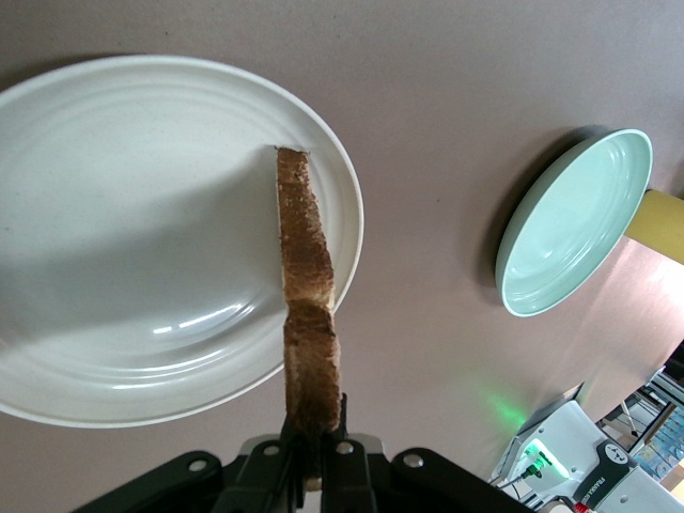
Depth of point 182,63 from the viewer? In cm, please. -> Somewhere near 16.2 cm.
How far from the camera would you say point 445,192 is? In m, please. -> Roughly 0.308 m from the viewpoint.
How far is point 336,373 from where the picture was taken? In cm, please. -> The camera is 11.9 cm from point 336,373.
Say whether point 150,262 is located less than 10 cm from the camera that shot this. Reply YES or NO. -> NO
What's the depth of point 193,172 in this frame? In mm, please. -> 192 mm, roughly.
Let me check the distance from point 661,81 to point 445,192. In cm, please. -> Roughly 26.0 cm in a straight line.
